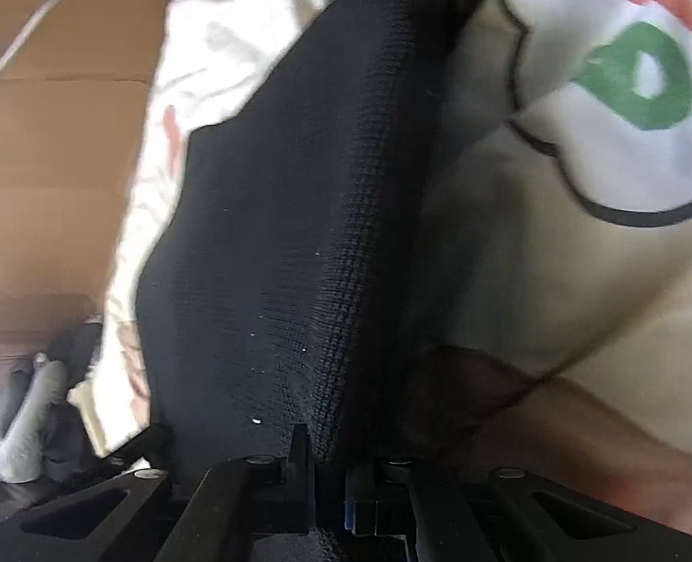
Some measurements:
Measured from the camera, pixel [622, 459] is 11.9 cm away.
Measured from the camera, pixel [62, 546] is 5.7 cm away.
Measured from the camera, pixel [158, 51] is 50.7 cm away.
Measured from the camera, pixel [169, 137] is 45.8 cm away.
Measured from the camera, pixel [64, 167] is 60.4 cm away.
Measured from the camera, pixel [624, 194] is 12.2 cm away.
